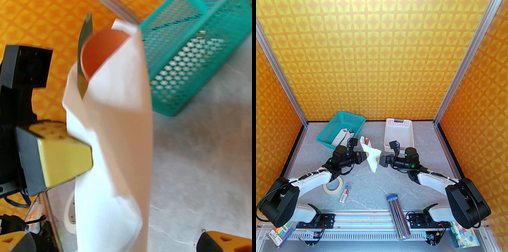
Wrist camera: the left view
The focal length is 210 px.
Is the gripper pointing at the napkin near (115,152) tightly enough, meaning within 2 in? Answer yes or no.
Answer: yes
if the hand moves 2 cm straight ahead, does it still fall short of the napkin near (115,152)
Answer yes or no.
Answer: yes
